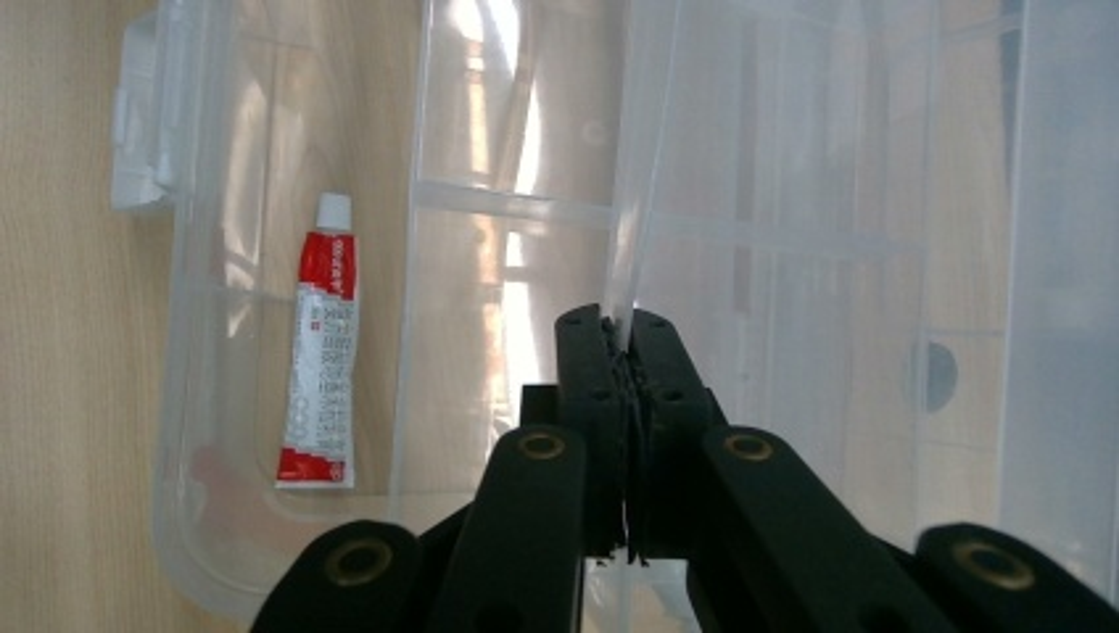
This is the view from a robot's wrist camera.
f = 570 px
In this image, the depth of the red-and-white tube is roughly 26 cm.
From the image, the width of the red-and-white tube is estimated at 3 cm.
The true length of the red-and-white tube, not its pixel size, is 14 cm.
